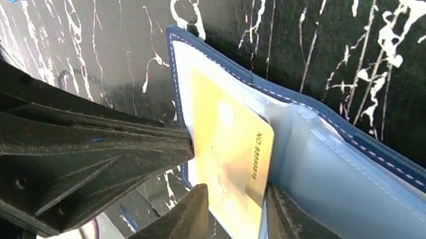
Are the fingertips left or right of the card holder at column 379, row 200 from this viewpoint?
left
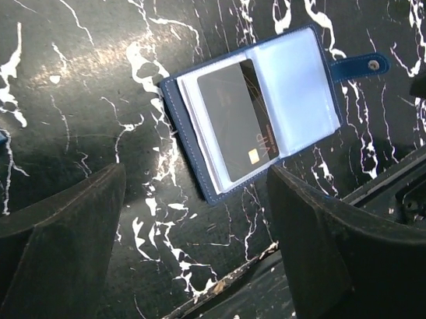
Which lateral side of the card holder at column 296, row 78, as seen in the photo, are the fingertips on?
left
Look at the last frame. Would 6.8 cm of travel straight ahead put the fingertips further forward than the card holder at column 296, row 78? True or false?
False
